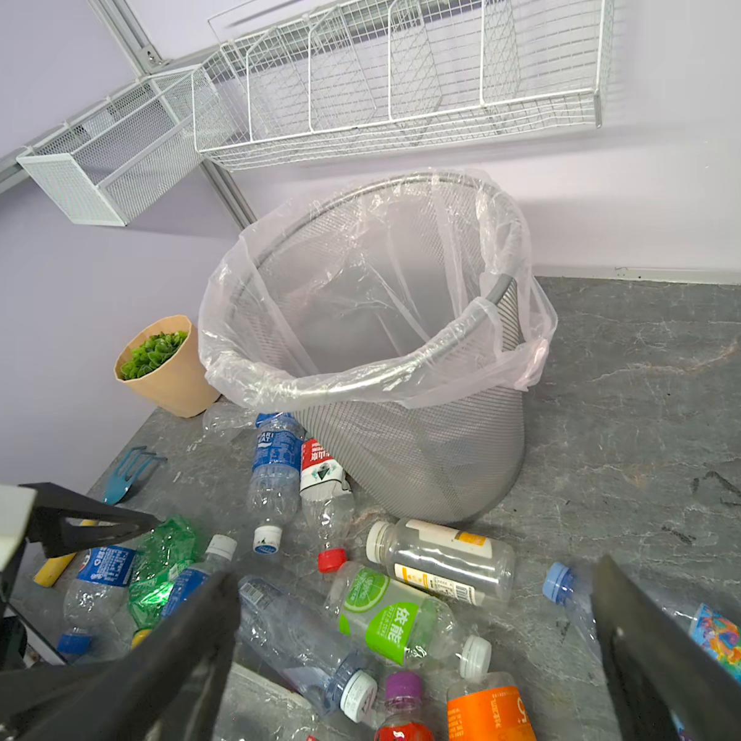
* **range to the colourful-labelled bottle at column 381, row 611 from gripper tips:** 341 millimetres
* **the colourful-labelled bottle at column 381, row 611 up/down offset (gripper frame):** 285 millimetres down
